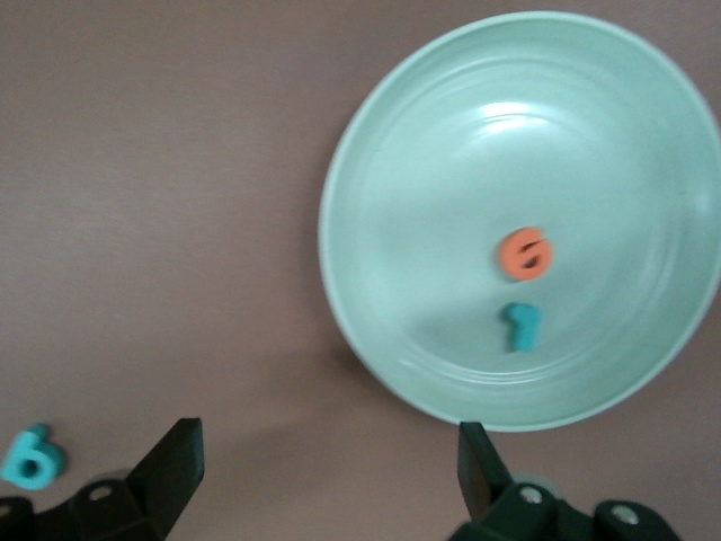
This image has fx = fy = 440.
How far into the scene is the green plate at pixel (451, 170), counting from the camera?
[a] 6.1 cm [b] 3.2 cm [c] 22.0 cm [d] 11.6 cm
[c]
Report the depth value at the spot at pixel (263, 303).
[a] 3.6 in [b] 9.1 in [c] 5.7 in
[b]
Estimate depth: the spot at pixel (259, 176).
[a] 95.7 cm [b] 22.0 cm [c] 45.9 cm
[b]
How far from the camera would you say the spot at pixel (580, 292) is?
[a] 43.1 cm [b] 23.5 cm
[b]
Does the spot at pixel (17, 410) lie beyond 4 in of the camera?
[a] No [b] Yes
[b]
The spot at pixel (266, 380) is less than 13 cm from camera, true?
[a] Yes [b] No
[b]
